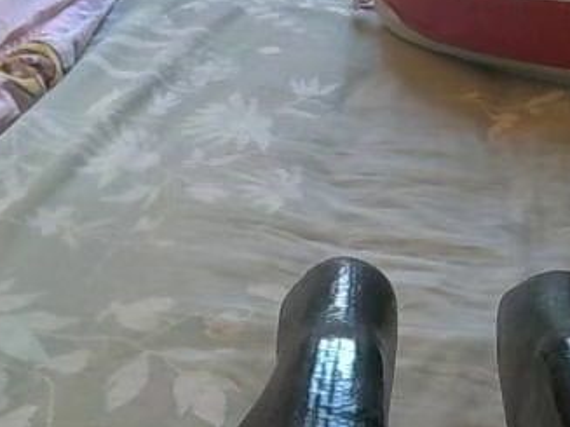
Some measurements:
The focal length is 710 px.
How far does the camera sit from the point at x=473, y=420?
36.7cm.

How far does the camera sit from the point at x=28, y=361?
40.3cm.

How far does the camera sit from the point at x=208, y=321?
43.0cm.

How far does the camera sit from the point at x=434, y=368?
39.8cm.

How far does the camera sit from the point at x=27, y=366?
40.1cm.

How far does the camera sit from the point at x=169, y=161?
57.8cm.

What distance is the point at x=128, y=351 from the camera at?
41.0cm.

In three-dimensional space, how far apart are the point at x=169, y=161 and the point at x=473, y=420?
32.3cm.

